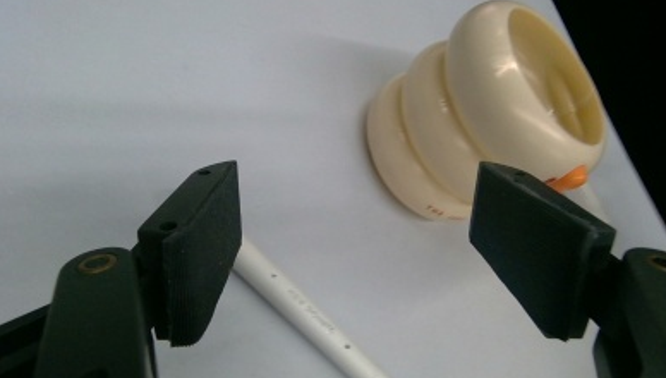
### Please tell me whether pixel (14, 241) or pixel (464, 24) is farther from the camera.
Pixel (464, 24).

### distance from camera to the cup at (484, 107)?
16.4 centimeters.

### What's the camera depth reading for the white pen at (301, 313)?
16.2 centimeters.

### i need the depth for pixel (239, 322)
15.6 centimeters.

